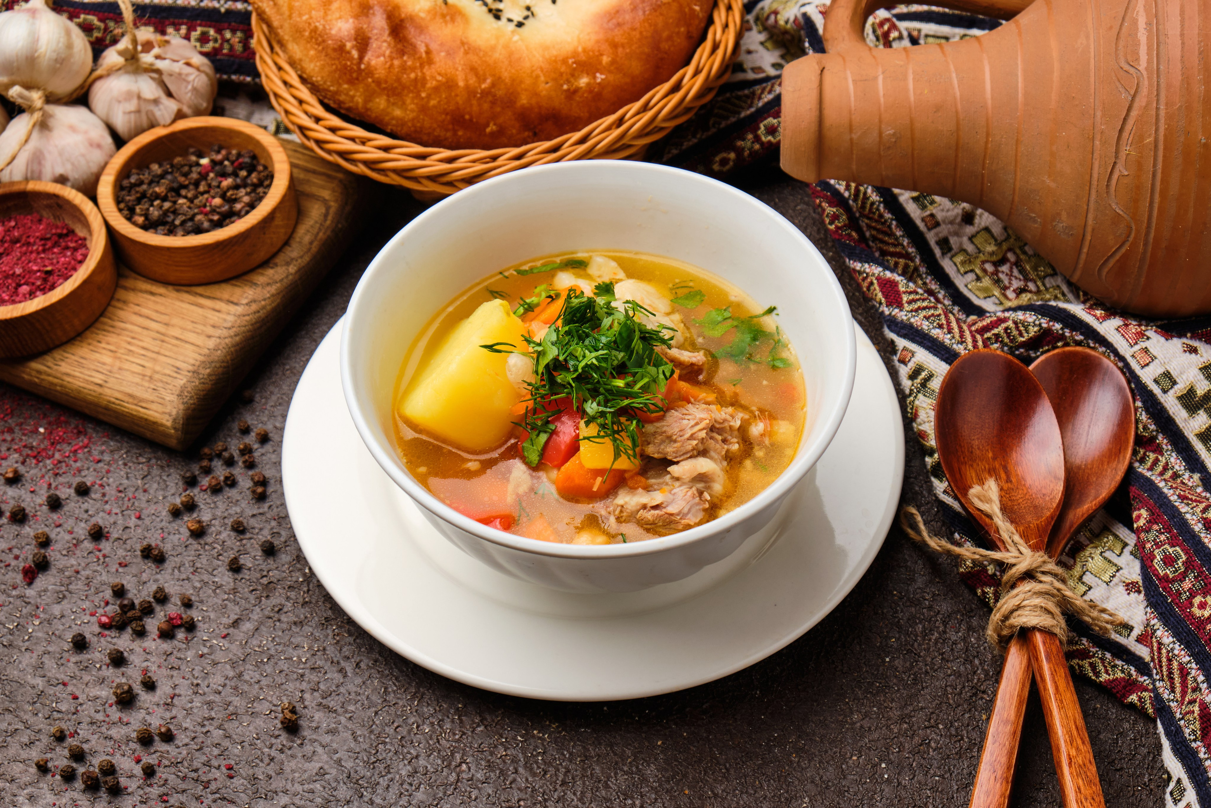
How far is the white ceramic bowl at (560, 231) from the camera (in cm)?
57.0
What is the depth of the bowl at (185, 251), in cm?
63.9
